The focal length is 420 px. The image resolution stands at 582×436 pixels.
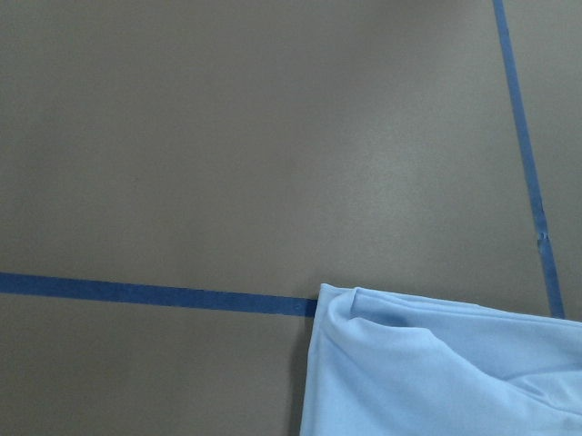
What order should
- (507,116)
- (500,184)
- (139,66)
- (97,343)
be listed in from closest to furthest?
1. (97,343)
2. (139,66)
3. (500,184)
4. (507,116)

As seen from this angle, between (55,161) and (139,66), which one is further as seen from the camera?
(139,66)

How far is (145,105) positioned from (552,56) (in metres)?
0.327

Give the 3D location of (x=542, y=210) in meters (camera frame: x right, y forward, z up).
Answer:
(0.174, 0.292, 0.007)

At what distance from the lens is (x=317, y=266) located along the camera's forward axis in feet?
0.803

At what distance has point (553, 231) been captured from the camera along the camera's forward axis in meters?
0.288

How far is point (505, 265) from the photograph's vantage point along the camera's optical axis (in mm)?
270

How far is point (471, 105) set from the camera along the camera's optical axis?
31.5 cm

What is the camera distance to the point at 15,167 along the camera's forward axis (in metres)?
0.235

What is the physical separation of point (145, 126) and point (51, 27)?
9.5cm

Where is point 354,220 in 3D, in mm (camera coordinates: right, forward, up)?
(39, 260, 0)

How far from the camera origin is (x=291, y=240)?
248 mm

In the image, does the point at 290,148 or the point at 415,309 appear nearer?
the point at 415,309

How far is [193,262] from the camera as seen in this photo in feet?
0.765

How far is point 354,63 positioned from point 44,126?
0.209 m

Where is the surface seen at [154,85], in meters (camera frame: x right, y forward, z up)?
(-0.088, 0.270, 0.086)

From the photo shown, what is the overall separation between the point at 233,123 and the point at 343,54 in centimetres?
10.3

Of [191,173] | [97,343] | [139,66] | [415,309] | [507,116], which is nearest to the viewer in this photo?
[97,343]

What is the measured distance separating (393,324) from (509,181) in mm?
145

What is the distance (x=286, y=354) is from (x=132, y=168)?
0.452 feet

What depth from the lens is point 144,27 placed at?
285 mm

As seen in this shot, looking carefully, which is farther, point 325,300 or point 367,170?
point 367,170

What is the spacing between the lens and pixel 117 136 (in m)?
0.253
